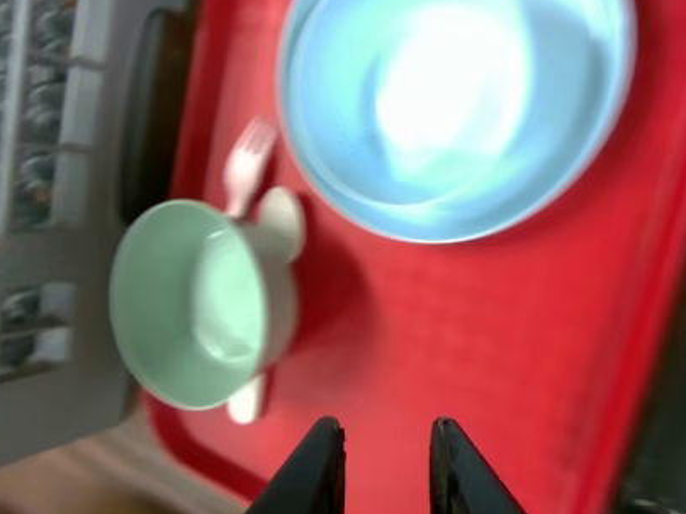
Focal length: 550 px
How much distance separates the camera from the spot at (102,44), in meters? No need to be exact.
0.34 meters from the camera.

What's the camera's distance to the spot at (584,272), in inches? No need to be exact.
Roughly 11 inches from the viewpoint.

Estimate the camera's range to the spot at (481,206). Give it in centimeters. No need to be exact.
Approximately 28 centimeters.

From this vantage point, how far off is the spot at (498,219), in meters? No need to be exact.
The camera is 0.27 meters from the spot at (498,219).

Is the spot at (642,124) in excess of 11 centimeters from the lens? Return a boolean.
True

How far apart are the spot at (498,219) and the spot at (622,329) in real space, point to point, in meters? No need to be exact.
~0.08 meters

